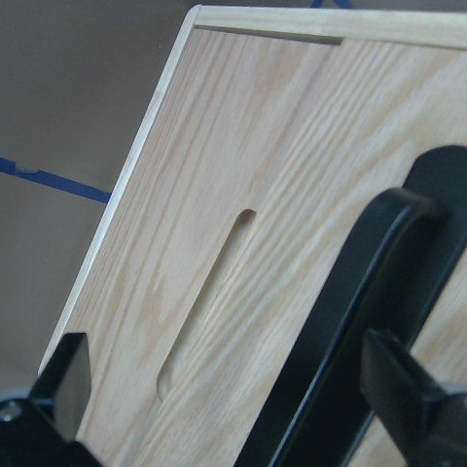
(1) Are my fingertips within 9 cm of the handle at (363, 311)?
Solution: Yep
